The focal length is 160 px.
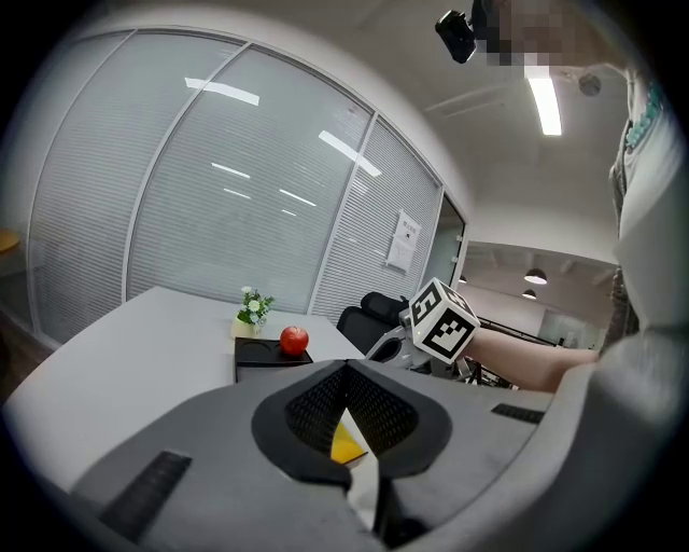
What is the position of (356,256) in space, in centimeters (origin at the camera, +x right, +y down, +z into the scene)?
(8.1, -14.5, 117.0)

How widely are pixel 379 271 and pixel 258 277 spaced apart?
0.895 m

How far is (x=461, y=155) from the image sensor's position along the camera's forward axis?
1.776 m

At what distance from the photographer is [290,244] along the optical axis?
0.909 m

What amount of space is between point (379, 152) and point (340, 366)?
1473 mm

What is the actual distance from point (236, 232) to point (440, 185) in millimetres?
2034

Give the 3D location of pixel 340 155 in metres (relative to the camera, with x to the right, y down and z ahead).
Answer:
(-0.034, -0.808, 0.946)

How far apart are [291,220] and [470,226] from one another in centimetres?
269.8

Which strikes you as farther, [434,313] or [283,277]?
[283,277]

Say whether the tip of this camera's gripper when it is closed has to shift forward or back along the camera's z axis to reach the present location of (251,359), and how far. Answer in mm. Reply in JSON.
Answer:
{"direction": "forward", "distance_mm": 226}

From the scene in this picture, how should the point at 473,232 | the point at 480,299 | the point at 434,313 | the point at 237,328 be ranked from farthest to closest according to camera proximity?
the point at 480,299 → the point at 473,232 → the point at 237,328 → the point at 434,313

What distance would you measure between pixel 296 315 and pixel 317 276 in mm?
273

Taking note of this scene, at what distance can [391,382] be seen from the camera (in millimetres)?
71

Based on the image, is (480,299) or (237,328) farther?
(480,299)

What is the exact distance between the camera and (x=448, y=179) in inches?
65.28

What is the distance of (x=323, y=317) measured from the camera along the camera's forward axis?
1.074 metres

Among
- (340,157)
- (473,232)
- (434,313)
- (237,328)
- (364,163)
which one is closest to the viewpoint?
(434,313)

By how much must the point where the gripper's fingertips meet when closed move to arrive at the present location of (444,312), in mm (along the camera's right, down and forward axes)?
(101, -13, 53)

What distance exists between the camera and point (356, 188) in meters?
1.062

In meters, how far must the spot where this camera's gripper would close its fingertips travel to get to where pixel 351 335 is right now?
0.900

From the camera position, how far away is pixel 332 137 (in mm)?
885

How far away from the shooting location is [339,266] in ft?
3.650

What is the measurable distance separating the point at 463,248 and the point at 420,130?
1.728m

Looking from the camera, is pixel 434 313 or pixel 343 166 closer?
pixel 434 313

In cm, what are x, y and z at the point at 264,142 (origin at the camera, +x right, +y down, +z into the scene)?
(-45.5, -74.5, 70.2)

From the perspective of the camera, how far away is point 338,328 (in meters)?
0.990

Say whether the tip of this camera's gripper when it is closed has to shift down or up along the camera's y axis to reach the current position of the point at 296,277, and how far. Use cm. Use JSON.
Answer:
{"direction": "up", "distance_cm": 4.3}
